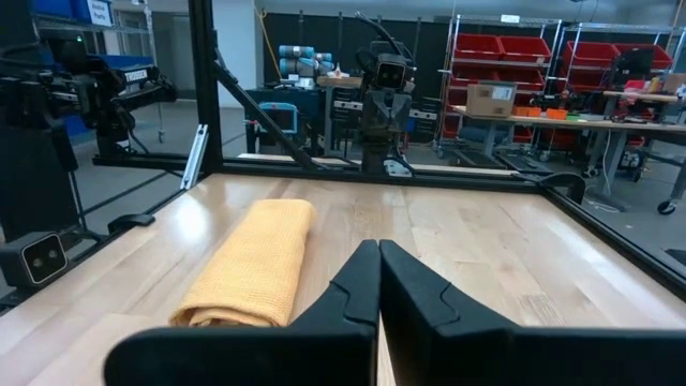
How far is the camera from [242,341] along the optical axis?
35 millimetres

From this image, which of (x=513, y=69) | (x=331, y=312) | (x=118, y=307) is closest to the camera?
(x=331, y=312)

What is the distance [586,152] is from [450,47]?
1796mm

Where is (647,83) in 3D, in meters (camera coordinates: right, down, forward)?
(2.827, -1.046, 3.190)

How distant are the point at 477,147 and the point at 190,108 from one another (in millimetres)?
4059

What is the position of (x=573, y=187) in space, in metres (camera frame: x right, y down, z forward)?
(0.492, -0.018, 0.736)

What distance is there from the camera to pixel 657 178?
12.323 ft

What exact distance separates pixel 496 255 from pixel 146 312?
437 millimetres

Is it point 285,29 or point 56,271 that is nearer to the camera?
point 56,271

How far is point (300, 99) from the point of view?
8.623ft

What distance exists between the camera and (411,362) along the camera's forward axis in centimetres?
6.8

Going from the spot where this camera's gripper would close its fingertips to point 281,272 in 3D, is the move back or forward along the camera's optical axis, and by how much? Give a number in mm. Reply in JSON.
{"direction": "forward", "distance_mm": 239}

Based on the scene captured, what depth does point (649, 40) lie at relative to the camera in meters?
3.75

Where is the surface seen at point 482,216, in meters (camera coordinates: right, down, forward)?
(0.248, 0.037, 0.619)

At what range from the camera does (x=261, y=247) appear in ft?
1.23

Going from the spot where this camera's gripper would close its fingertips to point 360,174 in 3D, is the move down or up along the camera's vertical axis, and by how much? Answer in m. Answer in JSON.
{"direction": "up", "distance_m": 0.065}

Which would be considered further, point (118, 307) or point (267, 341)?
point (118, 307)

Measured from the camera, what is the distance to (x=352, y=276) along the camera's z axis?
7.8 cm

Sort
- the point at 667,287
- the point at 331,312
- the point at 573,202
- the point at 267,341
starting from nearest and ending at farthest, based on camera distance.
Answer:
1. the point at 267,341
2. the point at 331,312
3. the point at 667,287
4. the point at 573,202

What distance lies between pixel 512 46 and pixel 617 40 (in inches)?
49.76

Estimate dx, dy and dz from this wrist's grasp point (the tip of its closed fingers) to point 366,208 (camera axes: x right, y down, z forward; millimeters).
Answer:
(29, 5, 518)

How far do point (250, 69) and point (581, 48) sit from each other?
3.86m

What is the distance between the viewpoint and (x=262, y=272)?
0.34 meters

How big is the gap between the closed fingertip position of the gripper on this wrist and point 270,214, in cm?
36.4

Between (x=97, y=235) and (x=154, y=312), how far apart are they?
21.1 centimetres

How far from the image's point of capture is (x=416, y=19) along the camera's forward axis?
388.9cm

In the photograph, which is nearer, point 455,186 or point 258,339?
point 258,339
